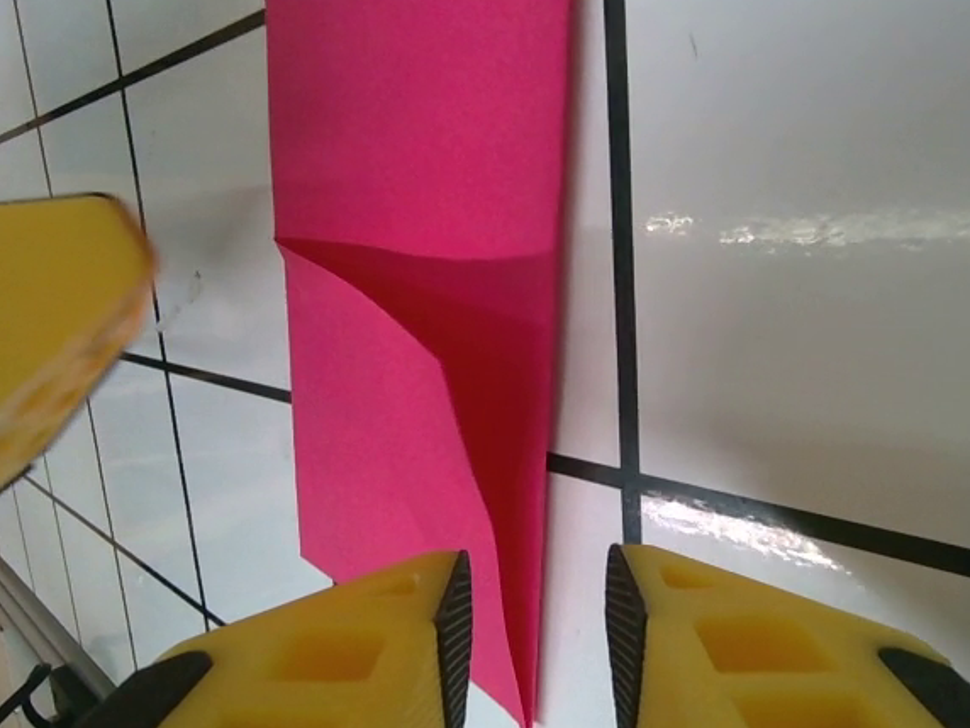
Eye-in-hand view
> Are my fingertips within 20 cm of the pink paper sheet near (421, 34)?
Yes
